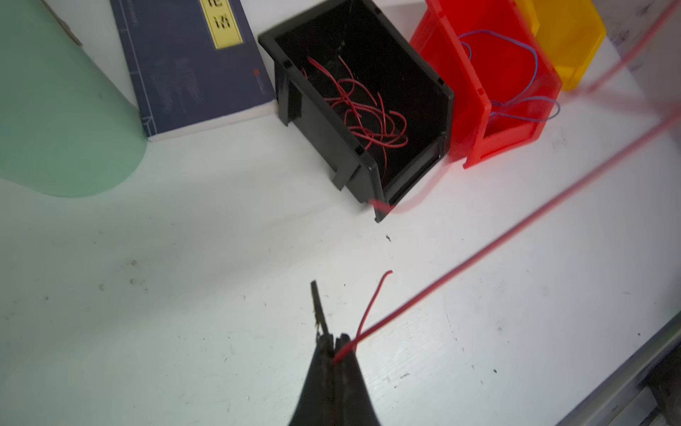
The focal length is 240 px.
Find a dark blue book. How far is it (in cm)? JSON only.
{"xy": [202, 85], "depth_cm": 24.8}
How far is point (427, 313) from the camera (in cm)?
25.3
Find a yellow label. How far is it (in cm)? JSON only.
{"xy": [221, 20], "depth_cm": 26.8}
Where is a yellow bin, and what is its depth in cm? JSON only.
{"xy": [566, 25], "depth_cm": 34.1}
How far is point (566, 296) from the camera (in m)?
0.30
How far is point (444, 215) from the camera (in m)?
0.28
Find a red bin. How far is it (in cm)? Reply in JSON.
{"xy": [495, 76], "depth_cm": 31.4}
